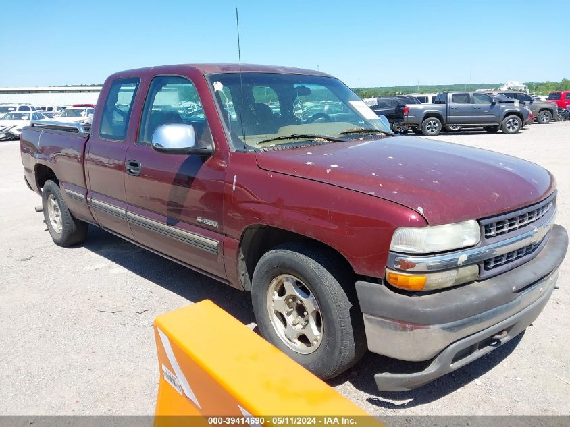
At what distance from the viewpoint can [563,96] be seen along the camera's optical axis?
2938 centimetres

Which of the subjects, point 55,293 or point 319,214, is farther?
point 55,293

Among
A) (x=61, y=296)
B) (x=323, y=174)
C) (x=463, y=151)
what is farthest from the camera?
(x=61, y=296)

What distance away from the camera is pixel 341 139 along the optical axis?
11.4ft

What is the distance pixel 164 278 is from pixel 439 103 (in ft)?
59.7

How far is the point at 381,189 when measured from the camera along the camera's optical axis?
7.94ft

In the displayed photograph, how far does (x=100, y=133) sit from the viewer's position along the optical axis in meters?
4.50

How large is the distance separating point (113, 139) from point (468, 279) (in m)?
3.29

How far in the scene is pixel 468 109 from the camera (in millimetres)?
19760

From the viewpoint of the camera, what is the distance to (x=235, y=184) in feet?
10.0

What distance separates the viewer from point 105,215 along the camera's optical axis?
177 inches

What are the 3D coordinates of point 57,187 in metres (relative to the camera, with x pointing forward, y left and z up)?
(5.46, 2.64, 0.30)

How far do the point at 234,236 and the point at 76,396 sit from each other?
4.48ft

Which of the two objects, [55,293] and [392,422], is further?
[55,293]

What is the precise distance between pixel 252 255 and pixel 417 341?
1309mm

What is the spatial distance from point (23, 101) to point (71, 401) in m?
58.0

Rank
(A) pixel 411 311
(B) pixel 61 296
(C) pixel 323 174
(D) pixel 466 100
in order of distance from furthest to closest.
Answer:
(D) pixel 466 100 > (B) pixel 61 296 > (C) pixel 323 174 > (A) pixel 411 311

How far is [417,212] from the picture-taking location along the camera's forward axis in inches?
88.6

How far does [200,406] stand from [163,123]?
8.50 feet

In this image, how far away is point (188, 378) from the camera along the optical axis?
2004 mm

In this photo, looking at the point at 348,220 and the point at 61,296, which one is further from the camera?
the point at 61,296

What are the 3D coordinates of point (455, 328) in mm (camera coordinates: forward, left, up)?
(2285, -829, -562)

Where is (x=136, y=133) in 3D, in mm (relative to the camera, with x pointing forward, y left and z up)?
(4005, 1263, 685)
